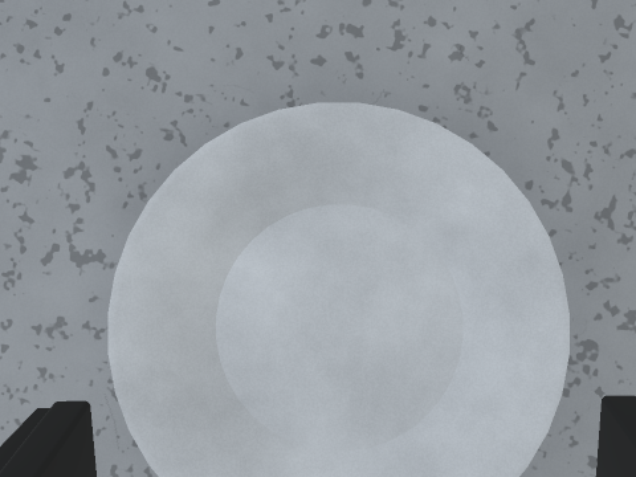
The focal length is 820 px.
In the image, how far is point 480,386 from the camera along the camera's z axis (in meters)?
0.31

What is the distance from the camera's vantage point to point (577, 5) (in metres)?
0.32

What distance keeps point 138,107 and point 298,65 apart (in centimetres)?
6.6

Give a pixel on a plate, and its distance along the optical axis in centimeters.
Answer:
(338, 306), 32.1 centimeters

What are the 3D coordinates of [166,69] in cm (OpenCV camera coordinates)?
(-6.0, -6.7, 32.7)

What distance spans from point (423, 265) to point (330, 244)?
1.47 inches

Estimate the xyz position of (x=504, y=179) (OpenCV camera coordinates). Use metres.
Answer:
(0.069, -0.022, 0.300)

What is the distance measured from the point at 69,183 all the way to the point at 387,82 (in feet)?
0.43

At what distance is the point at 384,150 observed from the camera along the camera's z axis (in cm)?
30.9

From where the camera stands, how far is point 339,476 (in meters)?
0.32

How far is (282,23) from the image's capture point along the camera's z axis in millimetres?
325

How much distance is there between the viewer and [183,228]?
0.31 meters

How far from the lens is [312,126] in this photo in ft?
1.00

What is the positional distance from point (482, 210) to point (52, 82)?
0.18 m

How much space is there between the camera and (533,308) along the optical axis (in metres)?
0.30
